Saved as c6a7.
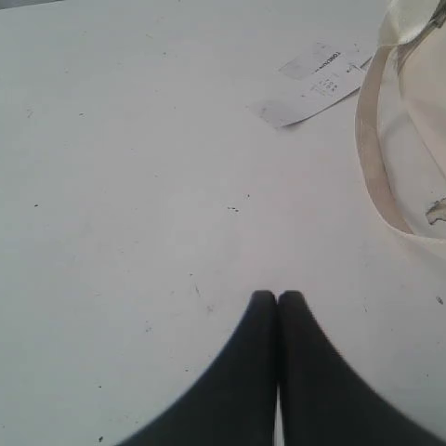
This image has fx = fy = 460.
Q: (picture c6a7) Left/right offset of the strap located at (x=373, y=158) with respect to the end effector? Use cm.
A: 7.7 cm to the right
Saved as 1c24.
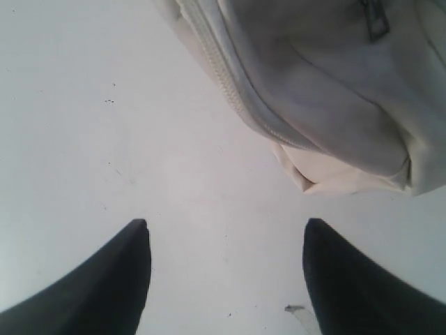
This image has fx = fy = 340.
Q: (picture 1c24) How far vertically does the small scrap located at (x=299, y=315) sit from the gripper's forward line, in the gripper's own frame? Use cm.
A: 14.5 cm down
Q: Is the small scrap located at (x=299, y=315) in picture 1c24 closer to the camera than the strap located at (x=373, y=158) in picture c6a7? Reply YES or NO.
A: YES
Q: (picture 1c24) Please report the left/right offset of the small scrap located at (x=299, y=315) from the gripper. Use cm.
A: 6.0 cm to the right
